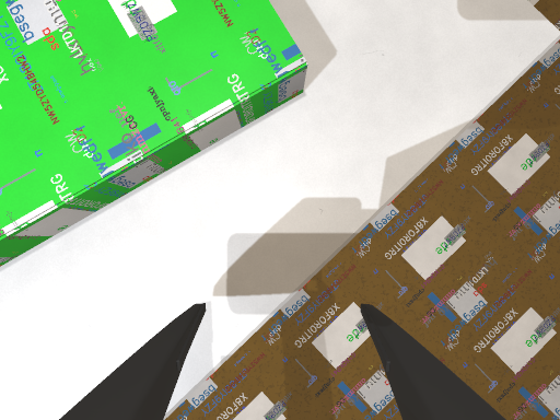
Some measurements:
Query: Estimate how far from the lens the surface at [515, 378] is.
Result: 79.0 cm
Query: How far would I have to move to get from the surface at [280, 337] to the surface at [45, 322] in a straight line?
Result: 69.6 cm
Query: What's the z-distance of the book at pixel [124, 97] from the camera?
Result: 13.7 cm
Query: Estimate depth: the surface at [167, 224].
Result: 16.2 cm
